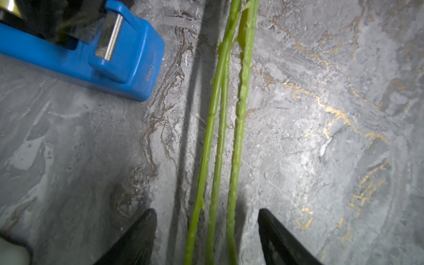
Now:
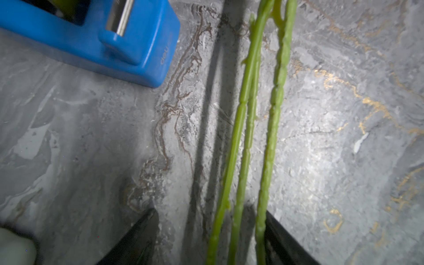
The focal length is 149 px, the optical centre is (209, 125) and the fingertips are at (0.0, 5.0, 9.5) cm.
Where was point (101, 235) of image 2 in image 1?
[92, 240]
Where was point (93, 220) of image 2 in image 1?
[84, 226]
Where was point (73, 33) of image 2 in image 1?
[66, 56]
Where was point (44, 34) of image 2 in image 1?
[38, 57]
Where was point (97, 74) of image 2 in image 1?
[90, 89]
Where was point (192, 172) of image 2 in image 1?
[177, 177]
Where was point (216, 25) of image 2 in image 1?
[197, 44]
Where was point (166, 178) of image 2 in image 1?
[153, 183]
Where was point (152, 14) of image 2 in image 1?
[137, 39]
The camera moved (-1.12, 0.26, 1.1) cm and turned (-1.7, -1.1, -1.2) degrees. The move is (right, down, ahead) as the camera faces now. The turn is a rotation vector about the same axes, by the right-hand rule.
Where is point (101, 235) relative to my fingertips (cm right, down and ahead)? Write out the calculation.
Match in image 1: (92, 240)
Lens distortion: small
Without the rotation = (92, 240) rotated by (1.7, 1.1, 1.2) degrees = (97, 229)
Disparity in y = 229 - 235 = -6 px, too small to triangulate
Depth by eye ~ 11.3 cm
Right of the camera ~ -8.2 cm
Down from the camera ~ 7.9 cm
Offset = (right, down, depth) - fingertips = (-8.2, 7.9, 11.3) - (0.0, 5.0, 9.5) = (-8.2, 2.9, 1.8) cm
Is that point where the fingertips would close? no
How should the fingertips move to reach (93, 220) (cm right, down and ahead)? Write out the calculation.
Match in image 1: (84, 226)
Lens distortion: small
Without the rotation = (84, 226) rotated by (1.7, 1.1, 1.2) degrees = (89, 216)
Disparity in x = 89 - 93 = -4 px, too small to triangulate
Depth by eye ~ 11.4 cm
Right of the camera ~ -8.9 cm
Down from the camera ~ 6.9 cm
Offset = (right, down, depth) - fingertips = (-8.9, 6.9, 11.4) - (0.0, 5.0, 9.5) = (-8.9, 1.9, 1.9) cm
Is that point where the fingertips would close? no
